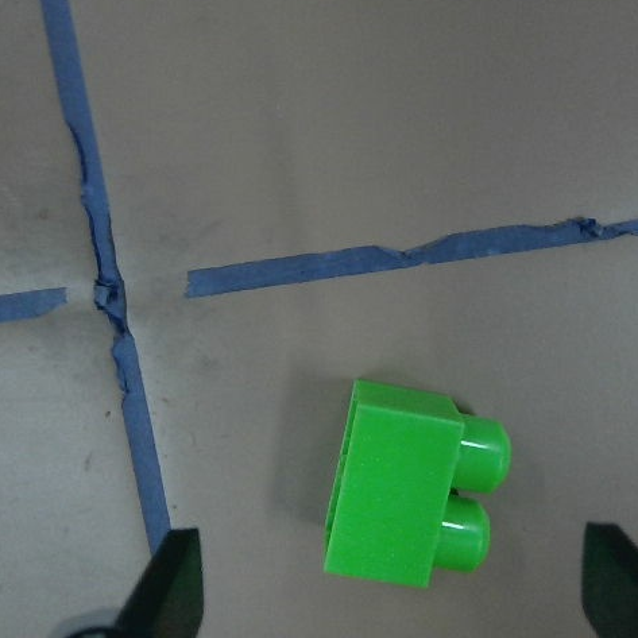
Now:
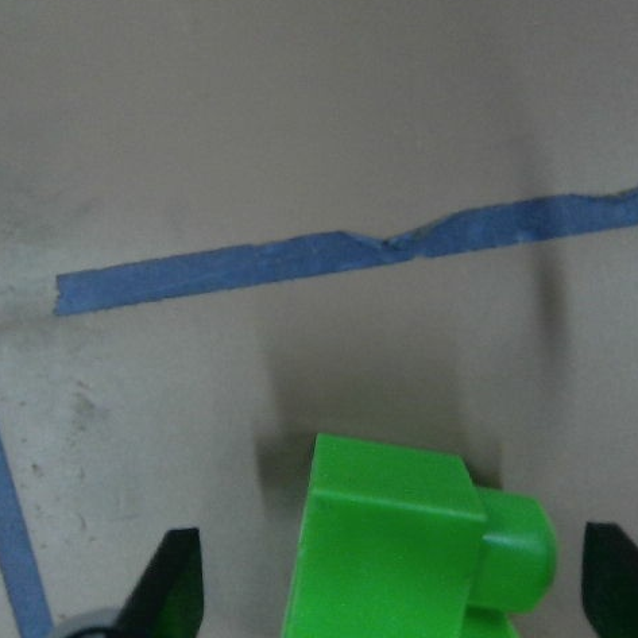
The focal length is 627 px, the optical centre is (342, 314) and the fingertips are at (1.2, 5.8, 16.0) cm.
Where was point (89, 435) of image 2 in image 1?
[203, 378]
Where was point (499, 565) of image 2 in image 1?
[473, 459]
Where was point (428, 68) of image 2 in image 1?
[434, 141]
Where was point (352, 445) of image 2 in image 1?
[378, 385]
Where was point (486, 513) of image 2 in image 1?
[464, 423]
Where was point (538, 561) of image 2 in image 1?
[498, 458]
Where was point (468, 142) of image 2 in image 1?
[458, 190]
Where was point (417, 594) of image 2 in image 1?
[420, 474]
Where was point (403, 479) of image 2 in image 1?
[412, 403]
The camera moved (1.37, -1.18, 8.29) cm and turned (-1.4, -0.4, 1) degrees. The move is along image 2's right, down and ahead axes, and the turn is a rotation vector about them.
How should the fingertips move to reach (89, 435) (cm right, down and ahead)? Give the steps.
Match in image 1: (203, 378)
Lens distortion: small
With the camera's turn undone = (203, 378) rotated by (1.4, 0.4, -1) degrees = (209, 365)
Disparity in x = 209 - 89 = 120 px
Pixels from centre = 209 - 342 = -133 px
Depth = (focal length × move right - pixels from centre × move ahead) / disparity = (627 × 1.37 - (-133) × 8.29) / 120 = (858.99 - (-1102.57)) / 120 = 1961.56 / 120 = 16.3 cm
Right of the camera = (x - centre x) × depth / focal length = (89 - 342) × 16.3 / 627 = -6.6 cm
Down from the camera = (y - centre y) × depth / focal length = (435 - 314) × 16.3 / 627 = 3.1 cm
Offset = (right, down, depth) - fingertips = (-6.6, 3.1, 16.3) - (1.2, 5.8, 16.0) = (-7.8, -2.7, 0.3) cm
If I closed now, would that point be between the fingertips? no
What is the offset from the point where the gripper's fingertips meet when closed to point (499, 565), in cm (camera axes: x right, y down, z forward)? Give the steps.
Match in image 1: (473, 459)
Lens distortion: small
With the camera's turn undone = (473, 459) rotated by (1.4, 0.4, -1) degrees = (479, 441)
Disparity in y = 441 - 565 = -124 px
Pixels from centre = 441 - 314 = 127 px
Depth = (focal length × move down - pixels from centre × move ahead) / disparity = (627 × (-1.18) - 127 × 8.29) / (-124) = (-739.86 - 1052.83) / (-124) = -1792.69 / (-124) = 14.5 cm
Right of the camera = (x - centre x) × depth / focal length = (499 - 342) × 14.5 / 627 = 3.6 cm
Down from the camera = (y - centre y) × depth / focal length = (565 - 314) × 14.5 / 627 = 5.8 cm
Offset = (right, down, depth) - fingertips = (3.6, 5.8, 14.5) - (1.2, 5.8, 16.0) = (2.4, 0.0, -1.5) cm
If I closed now, would that point be between the fingertips? maybe
